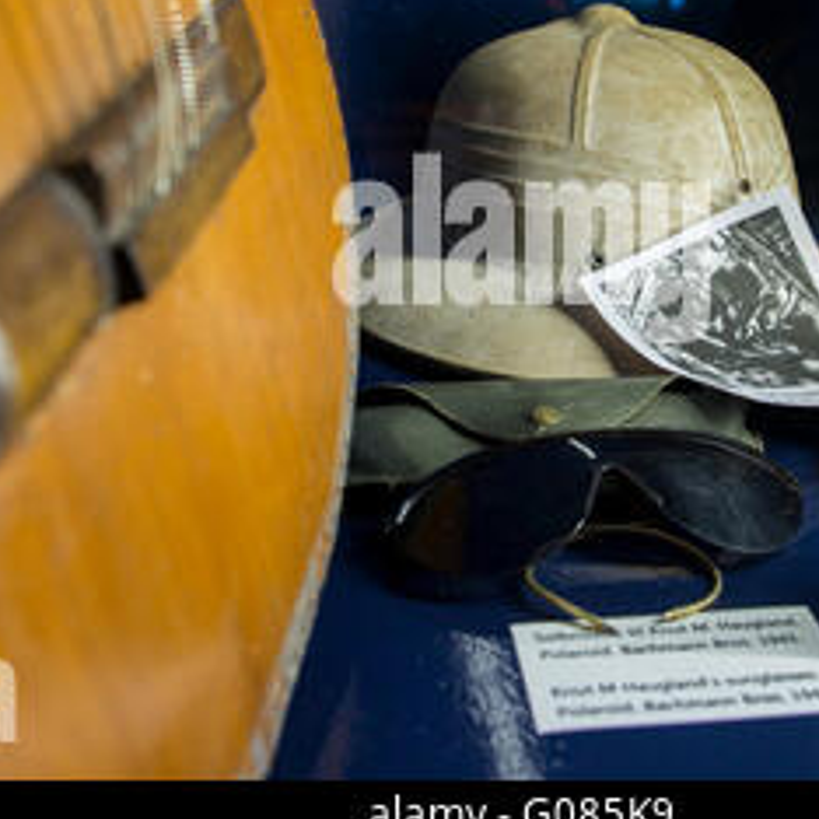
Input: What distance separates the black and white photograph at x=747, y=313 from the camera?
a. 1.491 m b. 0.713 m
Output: b
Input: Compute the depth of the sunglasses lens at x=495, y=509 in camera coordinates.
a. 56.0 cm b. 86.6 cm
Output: a
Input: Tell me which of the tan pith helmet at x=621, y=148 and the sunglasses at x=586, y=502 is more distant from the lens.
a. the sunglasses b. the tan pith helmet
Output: b
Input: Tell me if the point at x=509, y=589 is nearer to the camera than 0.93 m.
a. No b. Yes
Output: b
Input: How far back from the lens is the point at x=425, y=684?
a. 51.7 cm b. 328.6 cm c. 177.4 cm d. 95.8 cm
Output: a
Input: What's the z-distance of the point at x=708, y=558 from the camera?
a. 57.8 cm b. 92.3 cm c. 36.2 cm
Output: a
